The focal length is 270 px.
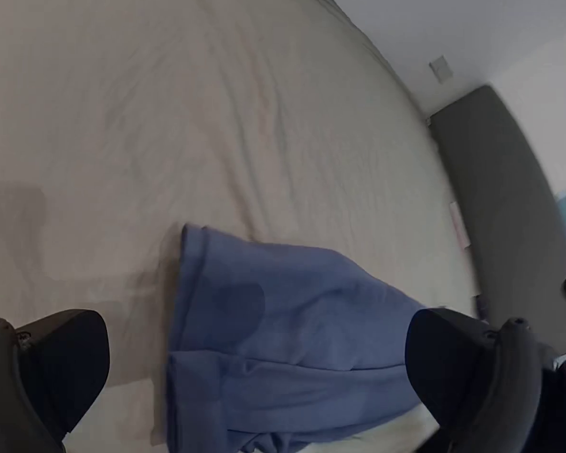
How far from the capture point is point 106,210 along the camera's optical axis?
0.121 meters

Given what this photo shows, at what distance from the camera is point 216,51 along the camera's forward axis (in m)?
0.223

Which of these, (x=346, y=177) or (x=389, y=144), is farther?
(x=389, y=144)

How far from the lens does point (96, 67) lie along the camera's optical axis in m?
0.129

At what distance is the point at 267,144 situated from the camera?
0.237m

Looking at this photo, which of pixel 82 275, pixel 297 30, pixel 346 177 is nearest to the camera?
pixel 82 275

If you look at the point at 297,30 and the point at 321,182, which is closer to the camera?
the point at 321,182

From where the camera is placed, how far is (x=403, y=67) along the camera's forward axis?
4.059 ft

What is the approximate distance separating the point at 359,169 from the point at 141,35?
321 mm

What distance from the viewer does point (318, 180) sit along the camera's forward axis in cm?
28.2

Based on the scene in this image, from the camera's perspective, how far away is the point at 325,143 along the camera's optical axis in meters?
0.324

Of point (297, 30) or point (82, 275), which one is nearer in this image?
point (82, 275)

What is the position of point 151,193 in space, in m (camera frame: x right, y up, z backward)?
(-0.076, 0.017, -0.144)

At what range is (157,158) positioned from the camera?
0.500 feet

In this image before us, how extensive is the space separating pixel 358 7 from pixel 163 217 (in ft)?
4.470

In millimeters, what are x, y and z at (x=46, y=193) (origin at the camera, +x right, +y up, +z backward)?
(-115, 11, -98)

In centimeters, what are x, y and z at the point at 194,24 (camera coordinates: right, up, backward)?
(-8.8, 20.2, -21.1)

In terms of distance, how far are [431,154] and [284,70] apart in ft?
3.235

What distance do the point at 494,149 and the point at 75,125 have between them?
1621mm

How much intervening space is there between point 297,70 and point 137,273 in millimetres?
340

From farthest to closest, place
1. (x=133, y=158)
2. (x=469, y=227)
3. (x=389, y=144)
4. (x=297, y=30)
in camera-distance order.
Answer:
(x=469, y=227), (x=389, y=144), (x=297, y=30), (x=133, y=158)

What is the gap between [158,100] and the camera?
16.2 centimetres

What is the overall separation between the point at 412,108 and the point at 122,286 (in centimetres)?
140.5
